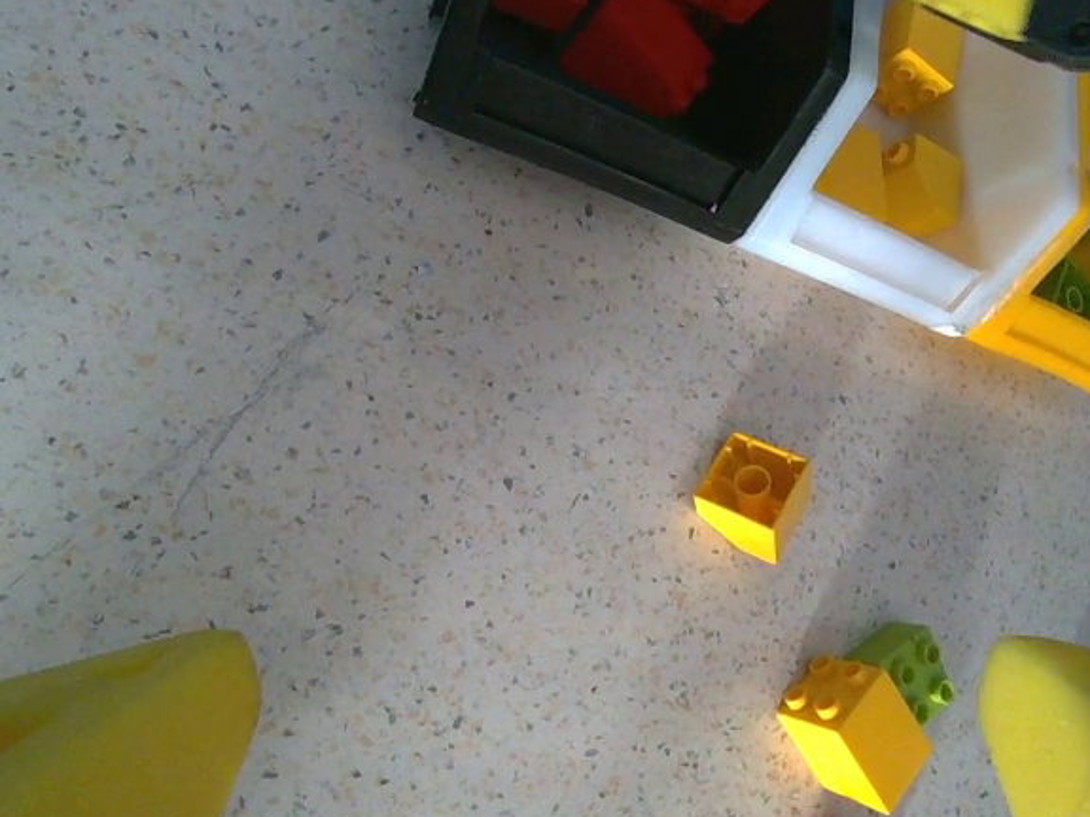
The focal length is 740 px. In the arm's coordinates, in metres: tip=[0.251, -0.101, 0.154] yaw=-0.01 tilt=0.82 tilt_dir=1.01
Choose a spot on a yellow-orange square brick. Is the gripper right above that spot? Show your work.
Yellow-orange square brick: at (755, 498)
Going straight down, the gripper lands at: (378, 601)
Error right in the image ≈ 0.124 m
Error up in the image ≈ 0.033 m
Image right, in the arm's axes = (cos(yaw), sin(yaw)) = (cos(-0.01), sin(-0.01)) = (1.000, -0.010)
Image up, in the arm's axes = (-sin(yaw), cos(yaw)) = (0.010, 1.000)
Move = error right × image right + error up × image up = 0.124 × (1.000, -0.010) + 0.033 × (0.010, 1.000) = (0.124, 0.032) m
Goal = tip + move = (0.251, -0.101) + (0.124, 0.032) = (0.375, -0.069) m
Length of the move = √(0.124² + 0.032²) = 0.128 m
Lined up (within 0.02 m)? 0.128 ≥ 0.02, so no
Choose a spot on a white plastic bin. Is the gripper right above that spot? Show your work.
White plastic bin: at (1002, 165)
Going straight down, the gripper lands at: (378, 601)
Error right in the image ≈ 0.232 m
Error up in the image ≈ 0.175 m
Image right, in the arm's axes = (cos(yaw), sin(yaw)) = (cos(-0.01), sin(-0.01)) = (1.000, -0.010)
Image up, in the arm's axes = (-sin(yaw), cos(yaw)) = (0.010, 1.000)
Move = error right × image right + error up × image up = 0.232 × (1.000, -0.010) + 0.175 × (0.010, 1.000) = (0.234, 0.173) m
Goal = tip + move = (0.251, -0.101) + (0.234, 0.173) = (0.485, 0.072) m
Length of the move = √(0.234² + 0.173²) = 0.291 m
Lined up (within 0.02 m)? 0.291 ≥ 0.02, so no
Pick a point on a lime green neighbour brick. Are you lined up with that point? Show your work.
Lime green neighbour brick: at (909, 664)
Going straight down, the gripper lands at: (378, 601)
Error right in the image ≈ 0.196 m
Error up in the image ≈ -0.027 m
Image right, in the arm's axes = (cos(yaw), sin(yaw)) = (cos(-0.01), sin(-0.01)) = (1.000, -0.010)
Image up, in the arm's axes = (-sin(yaw), cos(yaw)) = (0.010, 1.000)
Move = error right × image right + error up × image up = 0.196 × (1.000, -0.010) + (-0.027) × (0.010, 1.000) = (0.196, -0.029) m
Goal = tip + move = (0.251, -0.101) + (0.196, -0.029) = (0.447, -0.130) m
Length of the move = √(0.196² + (-0.029)²) = 0.198 m
Lined up (within 0.02 m)? 0.198 ≥ 0.02, so no
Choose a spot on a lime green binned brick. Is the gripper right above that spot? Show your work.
Lime green binned brick: at (1070, 290)
Going straight down, the gripper lands at: (378, 601)
Error right in the image ≈ 0.325 m
Error up in the image ≈ 0.146 m
Image right, in the arm's axes = (cos(yaw), sin(yaw)) = (cos(-0.01), sin(-0.01)) = (1.000, -0.010)
Image up, in the arm's axes = (-sin(yaw), cos(yaw)) = (0.010, 1.000)
Move = error right × image right + error up × image up = 0.325 × (1.000, -0.010) + 0.146 × (0.010, 1.000) = (0.326, 0.143) m
Goal = tip + move = (0.251, -0.101) + (0.326, 0.143) = (0.577, 0.042) m
Length of the move = √(0.326² + 0.143²) = 0.356 m
Lined up (within 0.02 m)? 0.356 ≥ 0.02, so no
